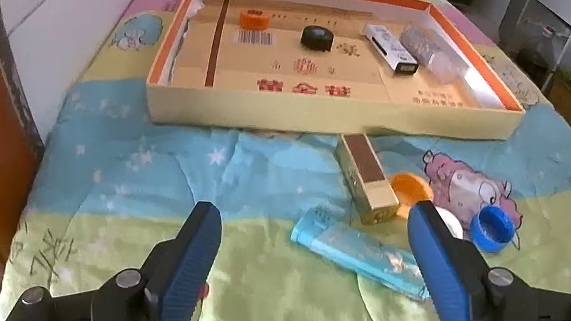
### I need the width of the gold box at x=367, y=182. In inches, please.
That'd be about 0.9 in.

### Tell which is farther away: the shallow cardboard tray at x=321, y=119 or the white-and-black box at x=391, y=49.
I'd go with the white-and-black box.

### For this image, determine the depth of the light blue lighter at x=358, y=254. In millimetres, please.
I'd estimate 171 mm.

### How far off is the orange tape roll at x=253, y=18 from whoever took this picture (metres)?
Close to 0.322 m.

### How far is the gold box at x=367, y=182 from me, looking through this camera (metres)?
About 0.201 m from the camera.

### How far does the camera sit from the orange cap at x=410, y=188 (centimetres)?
21.7 cm, roughly.

